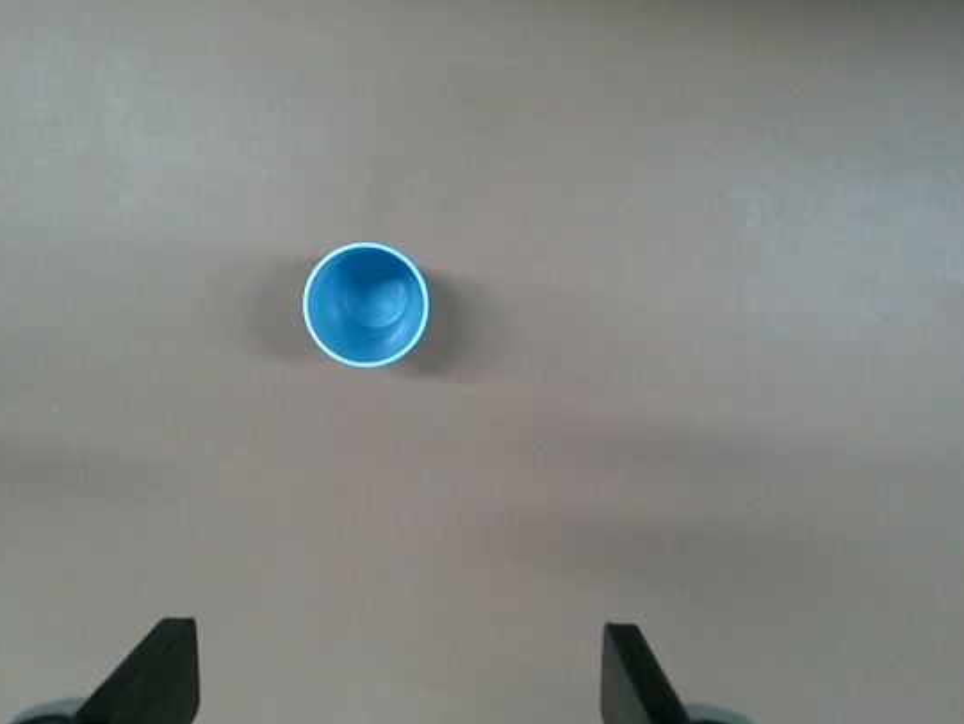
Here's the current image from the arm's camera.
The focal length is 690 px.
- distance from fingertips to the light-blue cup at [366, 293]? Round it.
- It's 40 centimetres.
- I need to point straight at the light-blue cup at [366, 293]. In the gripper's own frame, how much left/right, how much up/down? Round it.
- Move 5 centimetres to the left and 9 centimetres up.
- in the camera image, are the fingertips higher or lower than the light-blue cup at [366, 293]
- The fingertips are lower in the camera image.
